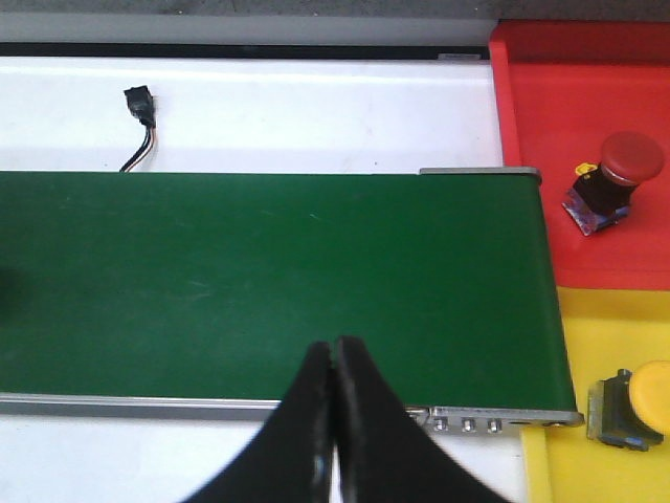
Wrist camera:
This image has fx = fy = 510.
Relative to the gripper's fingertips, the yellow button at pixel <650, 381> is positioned 6 in to the right, 4 in down and 5 in forward.
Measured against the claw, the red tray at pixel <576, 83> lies right.
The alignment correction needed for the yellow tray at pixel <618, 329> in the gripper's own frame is 8 in to the right and 4 in down.
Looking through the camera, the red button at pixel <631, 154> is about 13 in away.
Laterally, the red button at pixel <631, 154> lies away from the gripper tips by 7 in to the right.
